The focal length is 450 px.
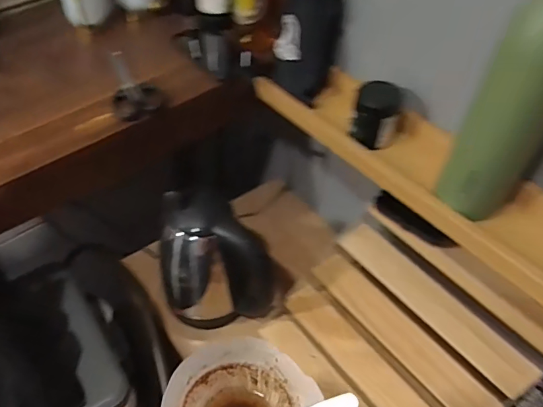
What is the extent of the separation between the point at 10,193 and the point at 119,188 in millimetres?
449

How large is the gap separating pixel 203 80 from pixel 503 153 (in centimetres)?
39.7

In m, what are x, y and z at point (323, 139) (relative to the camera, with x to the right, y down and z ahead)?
(0.068, -0.087, 0.649)

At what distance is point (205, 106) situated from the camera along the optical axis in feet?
3.477

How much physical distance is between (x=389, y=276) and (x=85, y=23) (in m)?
0.618

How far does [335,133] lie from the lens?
0.642 meters

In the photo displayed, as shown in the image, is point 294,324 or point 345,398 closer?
point 345,398

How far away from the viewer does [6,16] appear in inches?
28.75

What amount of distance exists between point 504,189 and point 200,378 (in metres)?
0.385

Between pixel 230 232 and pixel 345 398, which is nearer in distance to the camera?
pixel 345 398

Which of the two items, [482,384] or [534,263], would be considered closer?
[534,263]

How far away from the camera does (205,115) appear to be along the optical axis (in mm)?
1068

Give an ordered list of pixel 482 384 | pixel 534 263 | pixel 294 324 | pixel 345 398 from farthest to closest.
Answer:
1. pixel 294 324
2. pixel 482 384
3. pixel 534 263
4. pixel 345 398

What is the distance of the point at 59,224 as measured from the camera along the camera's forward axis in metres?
0.889

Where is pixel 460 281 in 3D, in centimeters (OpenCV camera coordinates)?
(25.1, 10.9, 63.5)

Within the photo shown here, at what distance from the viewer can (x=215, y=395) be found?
1.221 ft

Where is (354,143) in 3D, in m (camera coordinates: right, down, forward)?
(0.107, -0.078, 0.625)

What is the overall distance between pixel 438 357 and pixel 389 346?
0.222 ft

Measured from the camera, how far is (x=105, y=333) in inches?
29.02

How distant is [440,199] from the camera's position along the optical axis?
55.5 centimetres

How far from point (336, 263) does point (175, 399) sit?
1.411ft

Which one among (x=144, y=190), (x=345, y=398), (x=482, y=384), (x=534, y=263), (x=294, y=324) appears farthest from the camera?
(x=144, y=190)

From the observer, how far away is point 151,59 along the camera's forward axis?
81.4 cm
